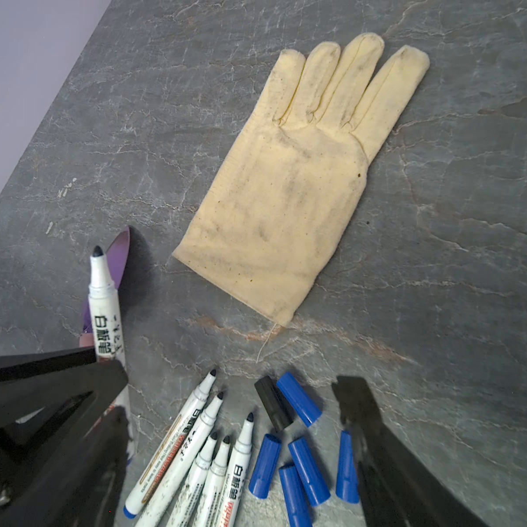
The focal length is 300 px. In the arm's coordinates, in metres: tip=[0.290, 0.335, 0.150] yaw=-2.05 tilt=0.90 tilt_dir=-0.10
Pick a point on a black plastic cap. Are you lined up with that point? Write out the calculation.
Black plastic cap: at (276, 405)
Spot straight below the gripper: (316, 392)
Gap right in the image: about -0.026 m
Gap up in the image: about -0.008 m
Image right, in the arm's axes = (cos(yaw), sin(yaw)) = (cos(-2.05), sin(-2.05)) = (-0.461, -0.887)
Image up, in the arm's axes = (-sin(yaw), cos(yaw)) = (0.887, -0.461)
Move = gap right * image right + gap up * image up = -0.026 * (-0.461, -0.887) + (-0.008) * (0.887, -0.461) = (0.005, 0.027) m
Goal = tip + move = (0.290, 0.335) + (0.005, 0.027) = (0.295, 0.362) m
Distance to move = sqrt(0.005^2 + 0.027^2) = 0.027 m
Lined up (within 0.02 m)? 0.027 >= 0.02, so no
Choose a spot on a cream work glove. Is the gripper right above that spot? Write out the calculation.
Cream work glove: at (273, 214)
Spot straight below the gripper: (316, 392)
Gap right in the image: about -0.021 m
Gap up in the image: about 0.132 m
Image right, in the arm's axes = (cos(yaw), sin(yaw)) = (cos(-2.05), sin(-2.05)) = (-0.461, -0.887)
Image up, in the arm's axes = (-sin(yaw), cos(yaw)) = (0.887, -0.461)
Move = gap right * image right + gap up * image up = -0.021 * (-0.461, -0.887) + 0.132 * (0.887, -0.461) = (0.127, -0.042) m
Goal = tip + move = (0.290, 0.335) + (0.127, -0.042) = (0.417, 0.293) m
Distance to move = sqrt(0.127^2 + (-0.042)^2) = 0.134 m
Lined up (within 0.02 m)? 0.134 >= 0.02, so no
